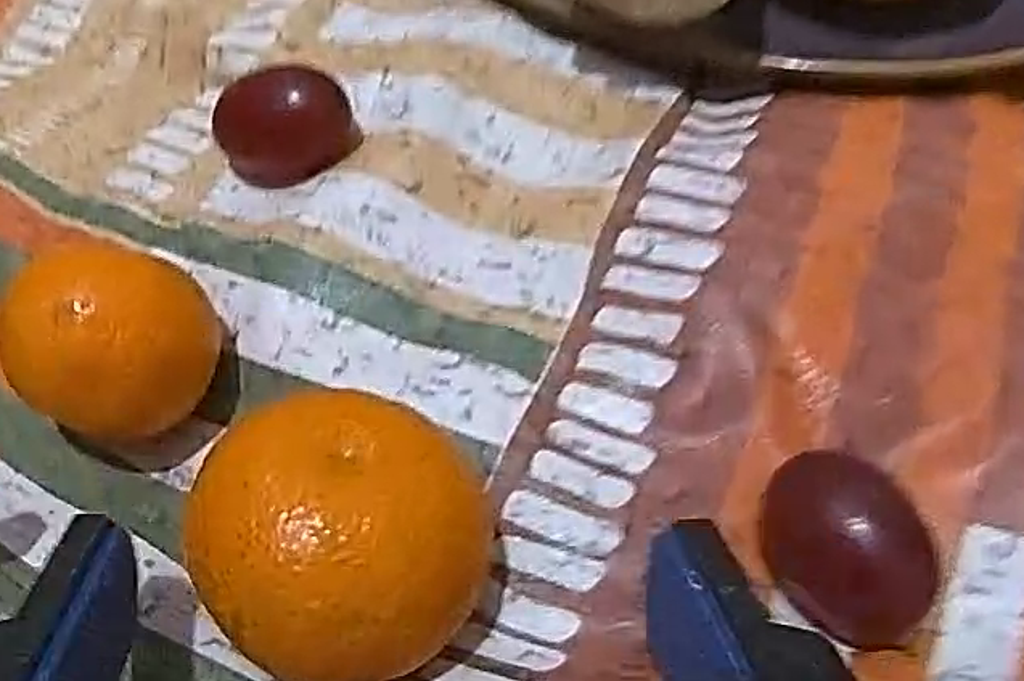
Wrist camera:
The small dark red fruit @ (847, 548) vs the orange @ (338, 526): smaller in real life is the small dark red fruit.
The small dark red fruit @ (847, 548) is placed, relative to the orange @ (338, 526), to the right in this shot.
